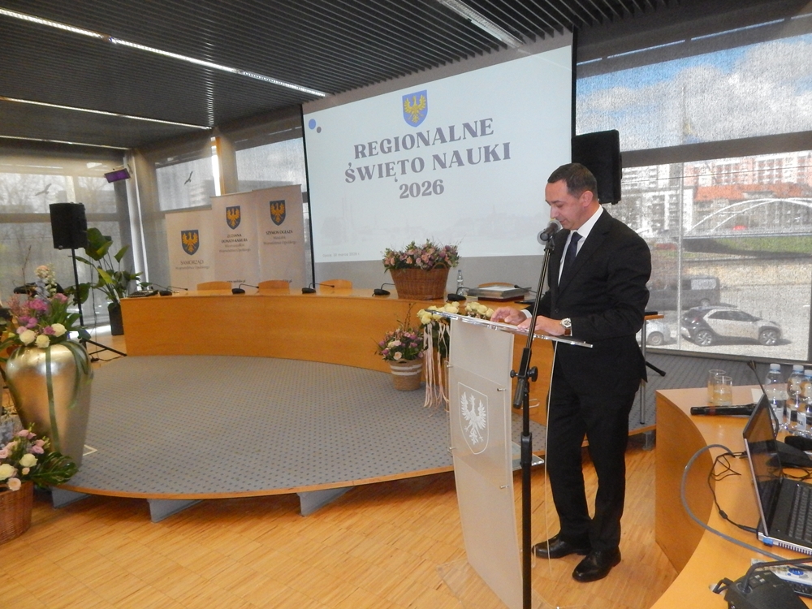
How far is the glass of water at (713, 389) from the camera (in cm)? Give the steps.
Edge pixels: (717, 368), (710, 405)
Physical size ~ 16.0 cm
Size in pixels = sqrt((717 - 710)**2 + (405 - 368)**2) = 38 px
Focal length ~ 540 px
Depth = focal length * physical size / size in pixels = 540 * 16.0 / 38 = 227.4 cm
